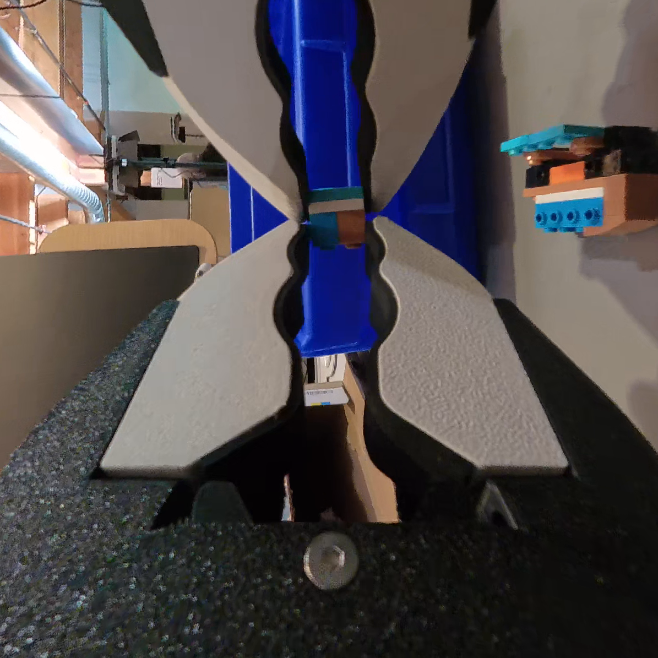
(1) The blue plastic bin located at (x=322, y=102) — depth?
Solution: Its depth is about 18.9 centimeters.
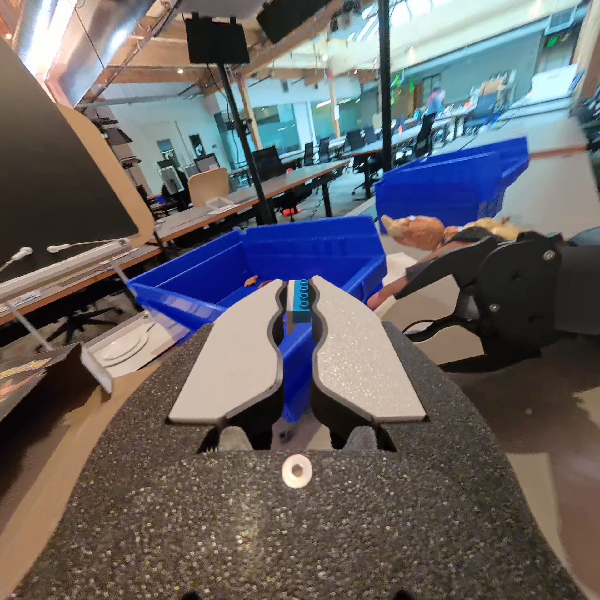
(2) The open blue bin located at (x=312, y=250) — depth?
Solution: Its depth is about 37.5 centimeters.
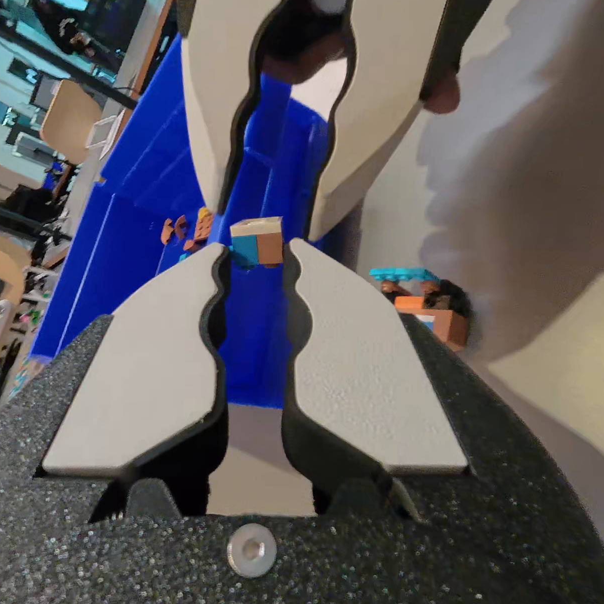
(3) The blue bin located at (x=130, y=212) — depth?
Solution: Its depth is about 45.6 centimeters.
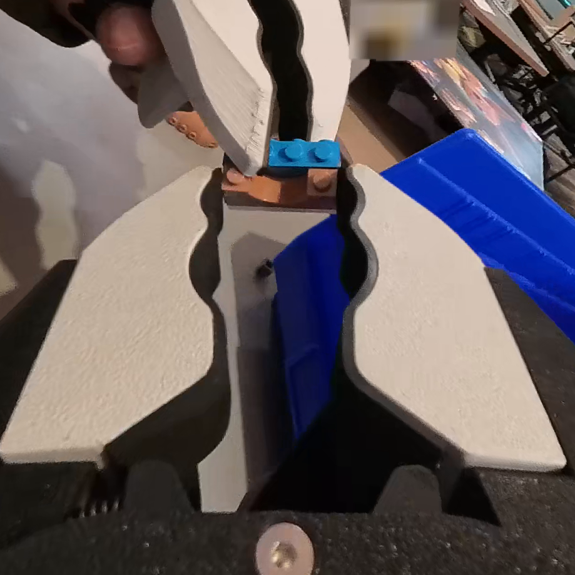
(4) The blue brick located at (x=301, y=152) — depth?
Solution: Its depth is about 13.3 centimeters.
